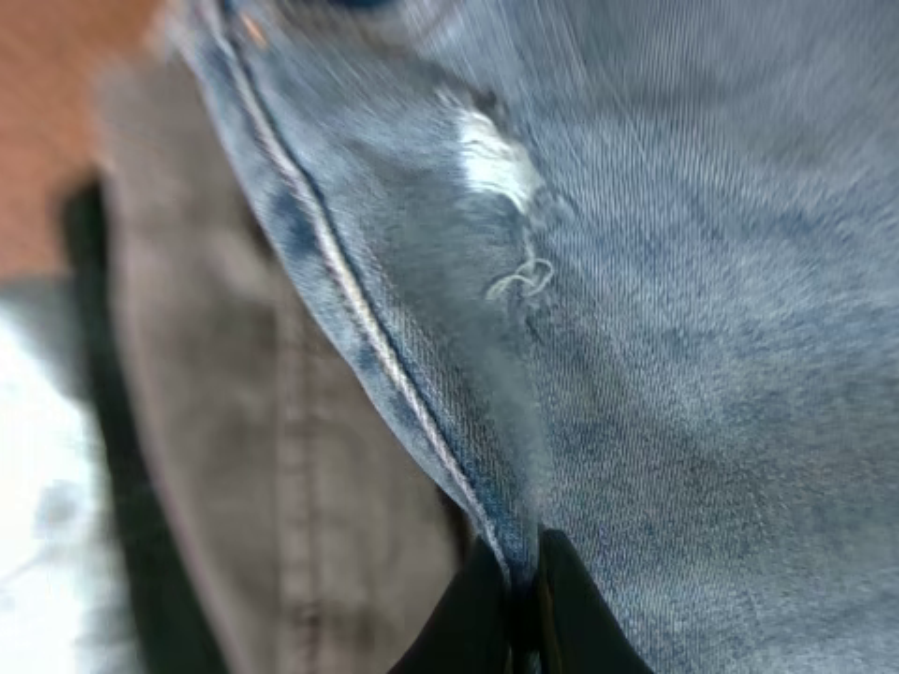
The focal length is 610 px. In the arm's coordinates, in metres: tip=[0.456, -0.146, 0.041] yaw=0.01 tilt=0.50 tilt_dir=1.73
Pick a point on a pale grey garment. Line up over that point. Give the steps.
Pale grey garment: at (302, 504)
Where the gripper would land: (527, 522)
Offset right in the picture ≈ -0.044 m
Offset up in the picture ≈ 0.002 m
Picture right, in the arm's axes = (cos(yaw), sin(yaw)) = (cos(0.01), sin(0.01)) = (1.000, 0.010)
Picture up, in the arm's axes = (-sin(yaw), cos(yaw)) = (-0.010, 1.000)
Move = offset right × picture right + offset up × picture up = -0.044 × (1.000, 0.010) + 0.002 × (-0.010, 1.000) = (-0.044, 0.002) m
New position = tip + move = (0.456, -0.146) + (-0.044, 0.002) = (0.412, -0.144) m
Length of the move = √((-0.044)² + 0.002²) = 0.044 m
Lined up before moving (within 0.02 m)? 0.044 ≥ 0.02, so no
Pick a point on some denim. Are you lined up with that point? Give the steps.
Denim: at (697, 240)
Where the gripper would land: (527, 522)
Offset right in the picture ≈ 0.035 m
Offset up in the picture ≈ 0.057 m
Picture right, in the arm's axes = (cos(yaw), sin(yaw)) = (cos(0.01), sin(0.01)) = (1.000, 0.010)
Picture up, in the arm's axes = (-sin(yaw), cos(yaw)) = (-0.010, 1.000)
Move = offset right × picture right + offset up × picture up = 0.035 × (1.000, 0.010) + 0.057 × (-0.010, 1.000) = (0.034, 0.057) m
New position = tip + move = (0.456, -0.146) + (0.034, 0.057) = (0.490, -0.089) m
Length of the move = √(0.034² + 0.057²) = 0.066 m
Lined up (within 0.02 m)? 0.066 ≥ 0.02, so no
